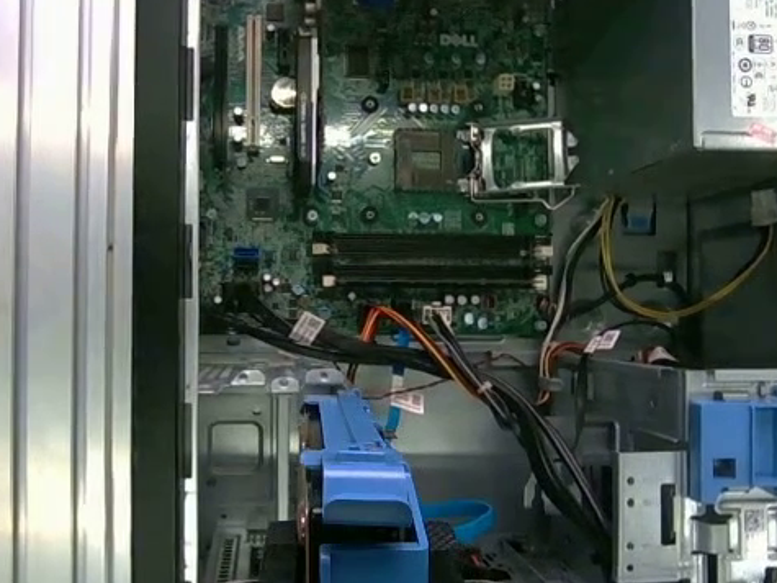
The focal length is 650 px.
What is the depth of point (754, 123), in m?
0.307
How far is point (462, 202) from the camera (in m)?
0.440
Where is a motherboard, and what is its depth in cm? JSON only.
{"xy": [385, 151], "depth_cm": 43.7}
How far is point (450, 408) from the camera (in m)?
0.456
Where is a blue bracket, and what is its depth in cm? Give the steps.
Location: (373, 577)
Opposite edges: (323, 543), (424, 534)
Apparent span = √((424 - 323)² + (543 - 534)²) = 101 px
Actual span ≈ 2.0 cm
Distance = focal length × actual span / apparent span = 650 × 2.0 / 101 = 12.9 cm
